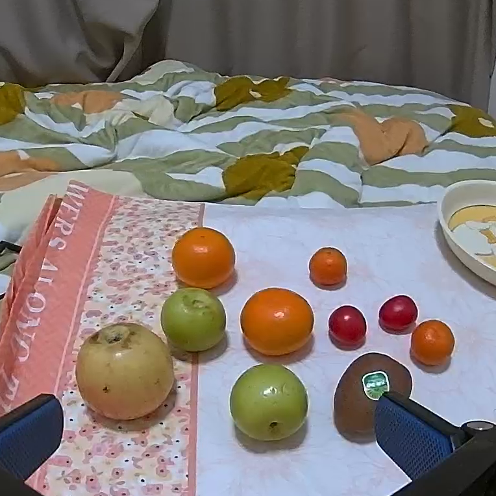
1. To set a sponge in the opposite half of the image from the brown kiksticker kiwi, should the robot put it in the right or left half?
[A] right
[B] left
B
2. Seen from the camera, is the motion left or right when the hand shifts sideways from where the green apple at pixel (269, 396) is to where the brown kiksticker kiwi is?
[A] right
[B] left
A
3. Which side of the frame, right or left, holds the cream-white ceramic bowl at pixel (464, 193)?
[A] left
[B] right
B
